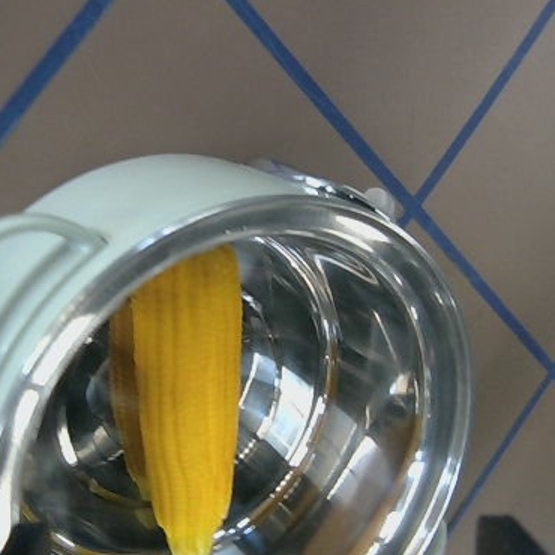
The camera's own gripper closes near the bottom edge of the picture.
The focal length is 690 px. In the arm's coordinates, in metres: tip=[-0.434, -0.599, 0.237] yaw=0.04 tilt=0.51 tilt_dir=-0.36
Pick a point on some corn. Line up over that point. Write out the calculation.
Corn: pixel (188, 309)
Where the gripper would land: (19, 281)
Error right in the picture ≈ 0.052 m
Error up in the picture ≈ 0.004 m
Picture right, in the arm's axes = (cos(yaw), sin(yaw)) = (cos(0.04), sin(0.04)) = (0.999, 0.040)
Picture up, in the arm's axes = (-sin(yaw), cos(yaw)) = (-0.040, 0.999)
Move = error right · picture right + error up · picture up = 0.052 · (0.999, 0.040) + 0.004 · (-0.040, 0.999) = (0.052, 0.006) m
New position = tip + move = (-0.434, -0.599) + (0.052, 0.006) = (-0.382, -0.593) m
Length of the move = √(0.052² + 0.006²) = 0.052 m
Lined up before moving (within 0.02 m)? 0.052 ≥ 0.02, so no
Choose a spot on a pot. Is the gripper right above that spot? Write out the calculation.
Pot: pixel (357, 381)
Where the gripper would land: (19, 281)
Error right in the picture ≈ 0.159 m
Error up in the picture ≈ -0.058 m
Picture right, in the arm's axes = (cos(yaw), sin(yaw)) = (cos(0.04), sin(0.04)) = (0.999, 0.040)
Picture up, in the arm's axes = (-sin(yaw), cos(yaw)) = (-0.040, 0.999)
Move = error right · picture right + error up · picture up = 0.159 · (0.999, 0.040) + (-0.058) · (-0.040, 0.999) = (0.161, -0.052) m
New position = tip + move = (-0.434, -0.599) + (0.161, -0.052) = (-0.273, -0.651) m
Length of the move = √(0.161² + (-0.052)²) = 0.169 m
Lined up (within 0.02 m)? 0.169 ≥ 0.02, so no
